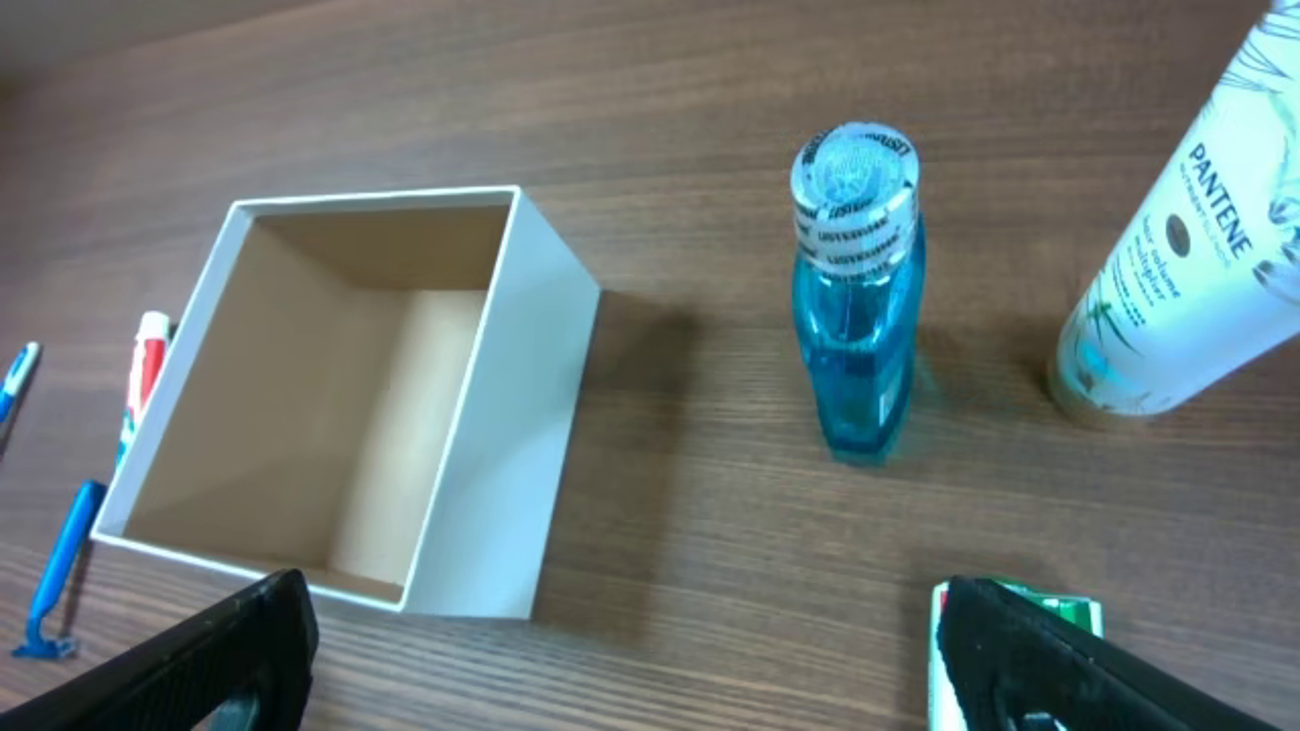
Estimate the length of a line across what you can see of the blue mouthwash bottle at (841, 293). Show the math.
Actual size ≈ 3.7 cm
Edge pixels: (792, 294), (920, 292)
Apparent size = √((920 − 792)² + (294 − 292)²) = 128 px
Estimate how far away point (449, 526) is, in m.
0.258
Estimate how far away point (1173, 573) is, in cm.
25.3
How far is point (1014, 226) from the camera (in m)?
0.321
